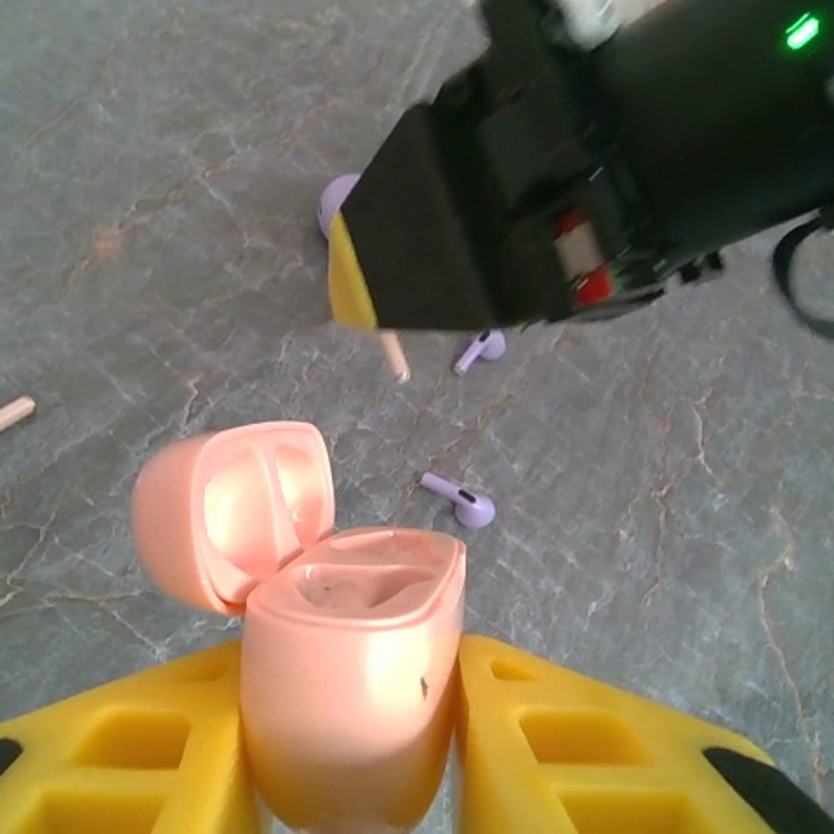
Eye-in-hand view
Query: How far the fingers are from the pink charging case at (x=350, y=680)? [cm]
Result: Close to 3.2 cm.
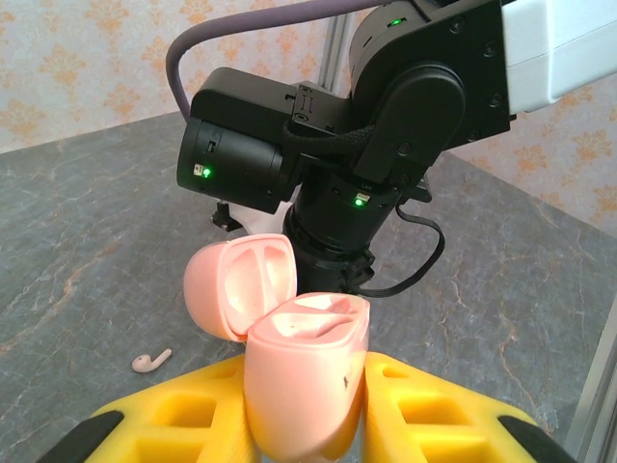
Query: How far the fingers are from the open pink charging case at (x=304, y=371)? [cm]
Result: Close to 3.1 cm.
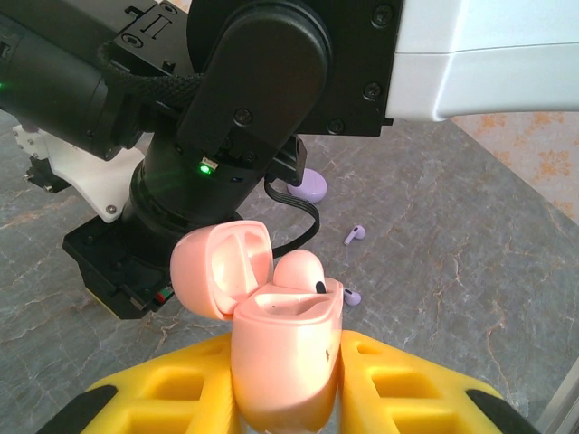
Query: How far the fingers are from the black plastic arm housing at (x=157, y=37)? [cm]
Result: Close to 12.2 cm.
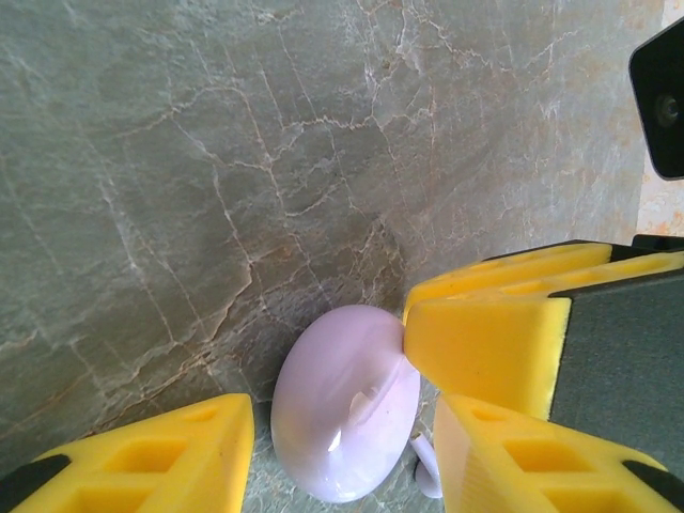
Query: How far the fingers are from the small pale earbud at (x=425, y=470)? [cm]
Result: Close to 8.8 cm.
